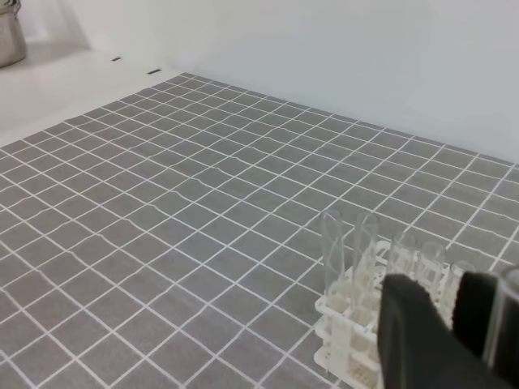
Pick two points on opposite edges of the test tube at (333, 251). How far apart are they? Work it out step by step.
Real size: about 2.2 cm
Edges: (323, 253), (343, 251)
Apparent size = sqrt((343 - 323)^2 + (253 - 251)^2) = 20 px
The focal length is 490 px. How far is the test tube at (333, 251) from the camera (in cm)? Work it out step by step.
Distance = focal length * real size / apparent size = 490 * 2.2 / 20 = 53.9 cm
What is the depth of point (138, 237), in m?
0.564
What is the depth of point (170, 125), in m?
0.814
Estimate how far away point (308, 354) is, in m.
0.418
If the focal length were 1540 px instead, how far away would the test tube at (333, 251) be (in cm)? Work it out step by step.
Distance = focal length * real size / apparent size = 1540 * 2.2 / 20 = 169.4 cm
